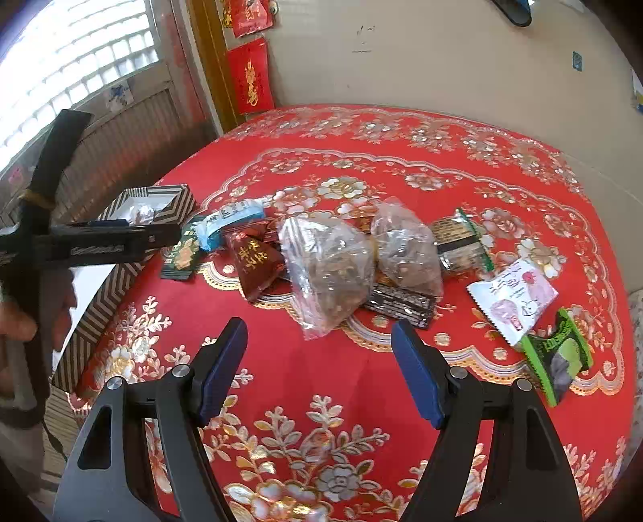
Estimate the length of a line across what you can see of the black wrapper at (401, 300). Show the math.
Real size: about 2.4 cm
Opposite edges: (395, 319), (406, 289)
Size in the image = sqrt((406 - 395)^2 + (319 - 289)^2) = 32 px
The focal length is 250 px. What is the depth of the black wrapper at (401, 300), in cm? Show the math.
Depth = focal length * real size / size in the image = 250 * 2.4 / 32 = 18.8 cm
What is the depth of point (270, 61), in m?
0.549
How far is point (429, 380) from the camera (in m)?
0.071
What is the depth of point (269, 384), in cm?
15.6
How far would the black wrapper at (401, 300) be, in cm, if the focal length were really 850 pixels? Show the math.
Depth = focal length * real size / size in the image = 850 * 2.4 / 32 = 63.8 cm
